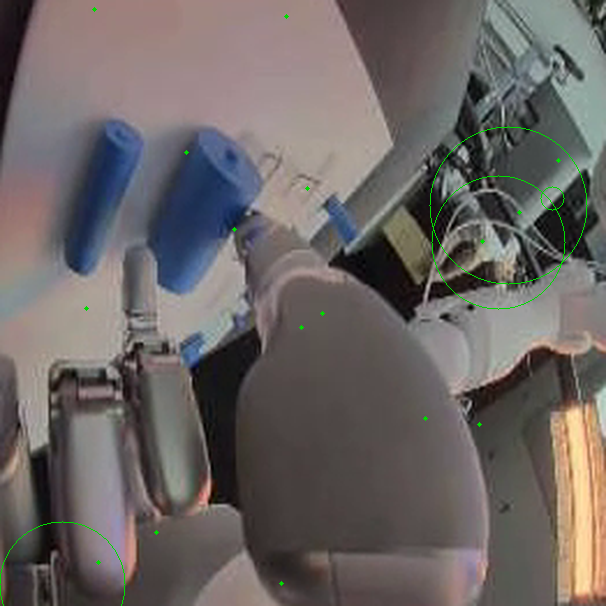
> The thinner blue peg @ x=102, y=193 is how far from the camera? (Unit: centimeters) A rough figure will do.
8 cm
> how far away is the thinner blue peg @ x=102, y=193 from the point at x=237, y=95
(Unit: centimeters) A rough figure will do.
7 cm
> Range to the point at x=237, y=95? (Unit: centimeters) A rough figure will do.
12 cm
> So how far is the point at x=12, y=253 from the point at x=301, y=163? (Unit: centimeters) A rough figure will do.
18 cm
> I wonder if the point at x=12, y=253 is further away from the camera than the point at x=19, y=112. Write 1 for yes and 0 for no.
1
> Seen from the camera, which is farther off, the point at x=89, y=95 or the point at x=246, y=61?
the point at x=246, y=61
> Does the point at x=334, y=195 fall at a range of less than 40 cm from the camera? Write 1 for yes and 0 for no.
1
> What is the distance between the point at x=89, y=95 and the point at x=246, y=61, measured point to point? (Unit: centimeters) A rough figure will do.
6 cm
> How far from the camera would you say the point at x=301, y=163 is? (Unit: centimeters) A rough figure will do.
22 cm
